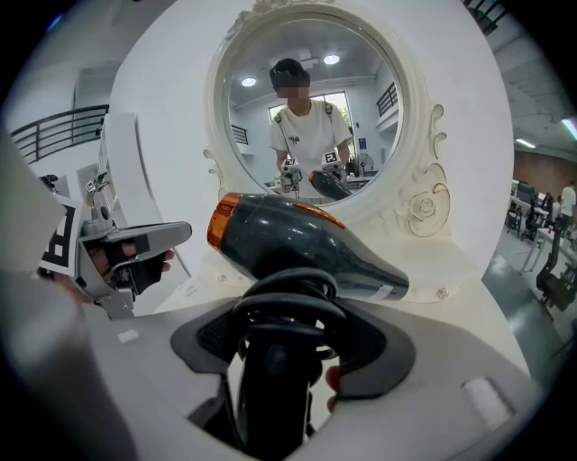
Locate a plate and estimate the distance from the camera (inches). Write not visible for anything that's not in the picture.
not visible
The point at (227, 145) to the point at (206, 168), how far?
About 4.4 inches.
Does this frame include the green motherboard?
No.
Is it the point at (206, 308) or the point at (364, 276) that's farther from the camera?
I'd go with the point at (364, 276).
